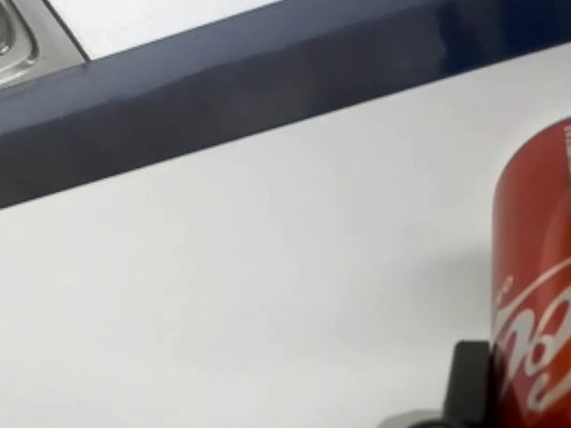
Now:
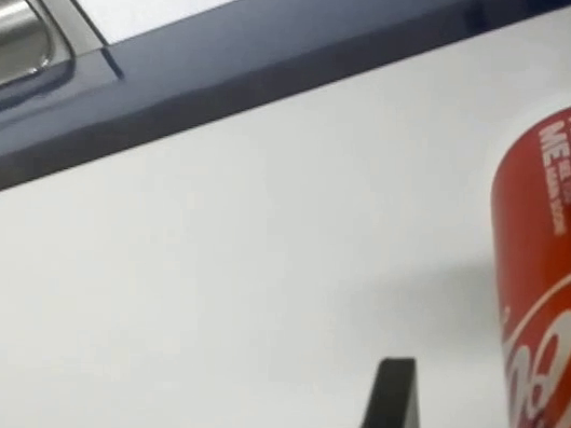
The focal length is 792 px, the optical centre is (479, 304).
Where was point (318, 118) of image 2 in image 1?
[309, 147]
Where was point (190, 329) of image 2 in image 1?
[177, 343]
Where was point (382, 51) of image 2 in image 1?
[371, 84]
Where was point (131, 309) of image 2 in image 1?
[118, 324]
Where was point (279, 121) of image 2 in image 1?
[270, 149]
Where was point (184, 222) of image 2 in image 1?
[174, 243]
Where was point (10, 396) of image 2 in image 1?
out of view
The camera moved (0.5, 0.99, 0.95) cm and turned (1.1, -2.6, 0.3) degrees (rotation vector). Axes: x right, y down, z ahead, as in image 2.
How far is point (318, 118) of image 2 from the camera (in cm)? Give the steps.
Same point in image 1: (309, 147)
Lens distortion: small
Corrected for the turn = (309, 147) rotated by (-1.1, 2.6, -0.3) degrees = (346, 165)
Disparity in y = 165 - 118 = 47 px
Pixels from centre = 165 - 304 = -139 px
Depth = (focal length * move down - pixels from centre * move ahead) / disparity = (792 * 0.99 - (-139) * 0.95) / 47 = (784.08 - (-132.05)) / 47 = 916.13 / 47 = 19.5 cm
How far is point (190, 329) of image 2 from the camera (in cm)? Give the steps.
Same point in image 1: (177, 343)
Lens distortion: small
Corrected for the turn = (177, 343) rotated by (-1.1, 2.6, -0.3) degrees = (217, 359)
Disparity in y = 359 - 329 = 30 px
Pixels from centre = 359 - 304 = 55 px
Depth = (focal length * move down - pixels from centre * move ahead) / disparity = (792 * 0.99 - 55 * 0.95) / 30 = (784.08 - 52.25) / 30 = 731.83 / 30 = 24.4 cm
